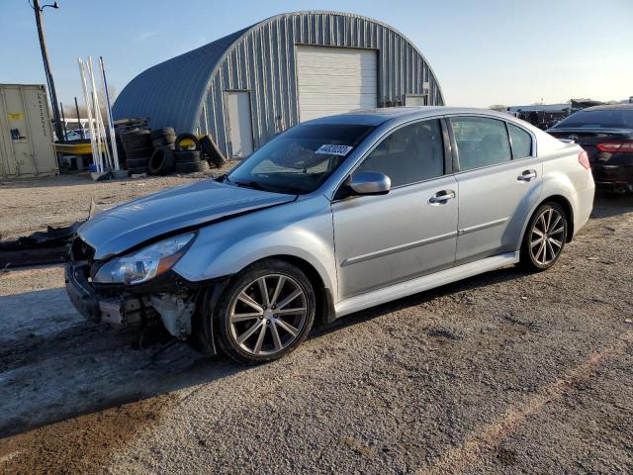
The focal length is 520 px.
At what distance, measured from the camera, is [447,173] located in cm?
438

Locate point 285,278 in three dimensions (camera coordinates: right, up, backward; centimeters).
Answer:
(-21, -28, -351)

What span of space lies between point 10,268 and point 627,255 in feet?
23.2

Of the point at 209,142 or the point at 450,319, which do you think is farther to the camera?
the point at 209,142

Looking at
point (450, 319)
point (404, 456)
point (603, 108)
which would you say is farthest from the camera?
point (603, 108)

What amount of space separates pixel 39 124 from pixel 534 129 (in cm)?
1739

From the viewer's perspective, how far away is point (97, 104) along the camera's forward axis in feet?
50.0

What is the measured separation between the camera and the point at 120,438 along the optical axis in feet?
9.16

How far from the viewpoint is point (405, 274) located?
4.13 meters

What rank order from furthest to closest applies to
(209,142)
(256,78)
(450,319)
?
(256,78) > (209,142) > (450,319)

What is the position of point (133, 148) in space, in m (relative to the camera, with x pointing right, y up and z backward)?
(-5.91, 2.85, -16.73)

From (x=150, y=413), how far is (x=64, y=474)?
23.1 inches

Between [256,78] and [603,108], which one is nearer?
[603,108]

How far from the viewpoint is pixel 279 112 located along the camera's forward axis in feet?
71.1

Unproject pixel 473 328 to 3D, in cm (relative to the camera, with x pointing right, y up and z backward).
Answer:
(122, -71, -405)

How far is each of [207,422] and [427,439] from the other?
122 centimetres

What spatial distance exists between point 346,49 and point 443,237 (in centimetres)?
2030

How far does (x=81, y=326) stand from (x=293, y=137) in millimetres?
2428

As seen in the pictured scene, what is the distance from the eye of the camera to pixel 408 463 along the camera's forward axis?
253 centimetres

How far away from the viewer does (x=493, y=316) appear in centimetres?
427

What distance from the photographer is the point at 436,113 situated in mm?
4512

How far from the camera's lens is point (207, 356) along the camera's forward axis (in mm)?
3539

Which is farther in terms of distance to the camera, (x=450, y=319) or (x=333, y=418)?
(x=450, y=319)
